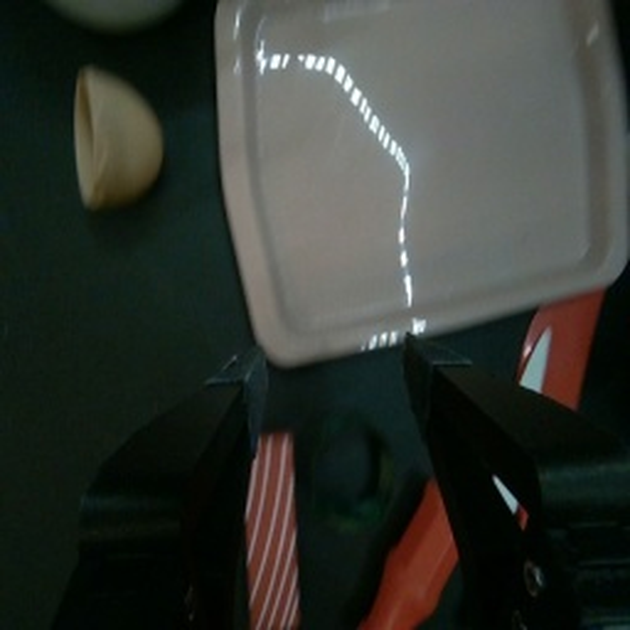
Prompt: How far back from the lens is pixel x=362, y=409?
Response: Roughly 215 mm.

Prompt: How far would I have to move to get from pixel x=540, y=70 to pixel x=45, y=188 in a straight line?
Response: roughly 279 mm

Prompt: Estimate the camera's range to pixel x=409, y=441.
Response: The depth is 217 mm.

Prompt: depth from camera for pixel x=594, y=200
Response: About 228 mm.

Prompt: Pixel x=540, y=70 or pixel x=45, y=188, which one's closer?
Response: That would be pixel x=45, y=188.

Prompt: Any idea how far pixel x=362, y=409 is from pixel x=594, y=200?
Response: Looks like 167 mm.

Prompt: What's the distance to pixel x=281, y=365 from the camera position?
Response: Looks like 203 mm.

